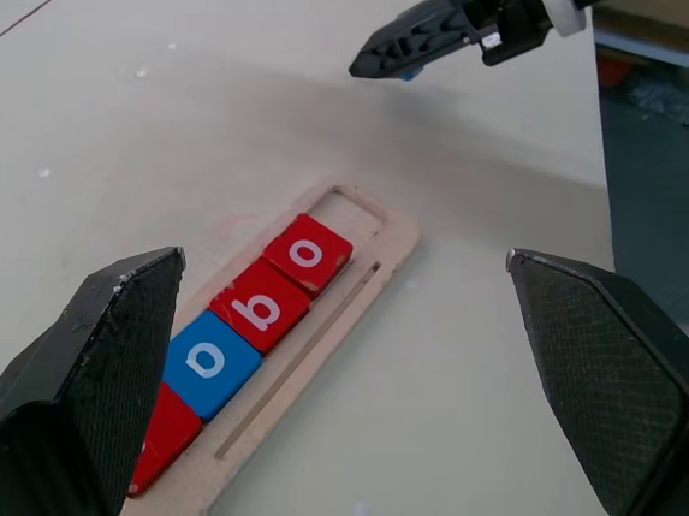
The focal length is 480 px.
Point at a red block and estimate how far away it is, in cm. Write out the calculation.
Position in the image: (262, 304)
Endpoints: (234, 281), (288, 329)
Apparent span = sqrt((288 - 234)^2 + (329 - 281)^2) = 72 px
Physical span: about 3.1 cm
Distance from the camera = focal length * physical span / apparent span = 480 * 3.1 / 72 = 20.7 cm
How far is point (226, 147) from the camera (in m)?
0.26
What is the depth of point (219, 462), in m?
0.16
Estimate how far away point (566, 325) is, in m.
0.08
